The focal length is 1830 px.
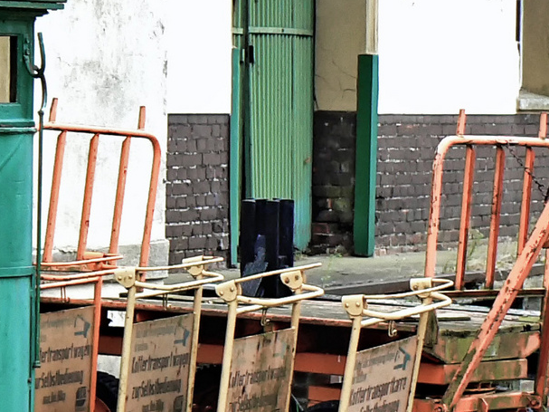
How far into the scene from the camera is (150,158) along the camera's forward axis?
9.37m

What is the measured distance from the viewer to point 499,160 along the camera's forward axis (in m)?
7.95

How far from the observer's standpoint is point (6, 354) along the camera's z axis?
6326 mm

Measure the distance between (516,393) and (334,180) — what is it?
5717mm

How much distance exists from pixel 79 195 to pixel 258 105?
378 cm

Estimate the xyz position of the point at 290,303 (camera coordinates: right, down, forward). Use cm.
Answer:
(6, 39, 722)

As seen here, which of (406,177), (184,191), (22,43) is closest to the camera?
(22,43)

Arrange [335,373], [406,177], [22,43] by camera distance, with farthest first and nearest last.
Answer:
1. [406,177]
2. [335,373]
3. [22,43]

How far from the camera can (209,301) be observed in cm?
832

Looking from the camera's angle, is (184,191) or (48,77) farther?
(184,191)

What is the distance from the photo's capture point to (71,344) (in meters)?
7.63

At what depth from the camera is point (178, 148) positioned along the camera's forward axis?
448 inches

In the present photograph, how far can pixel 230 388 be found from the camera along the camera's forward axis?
7093mm

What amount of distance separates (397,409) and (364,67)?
6.01 m

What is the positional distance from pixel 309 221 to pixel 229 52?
1859 mm

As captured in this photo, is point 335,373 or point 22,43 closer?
point 22,43

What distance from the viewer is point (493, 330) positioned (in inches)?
290

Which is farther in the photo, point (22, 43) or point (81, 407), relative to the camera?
point (81, 407)

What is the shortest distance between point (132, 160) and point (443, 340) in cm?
245

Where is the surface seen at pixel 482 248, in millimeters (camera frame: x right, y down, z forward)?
(1564, 320, 13724)

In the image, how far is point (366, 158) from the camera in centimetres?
1298

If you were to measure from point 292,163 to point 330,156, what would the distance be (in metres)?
0.36

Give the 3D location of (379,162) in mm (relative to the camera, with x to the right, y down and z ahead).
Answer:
(757, -313, 13190)
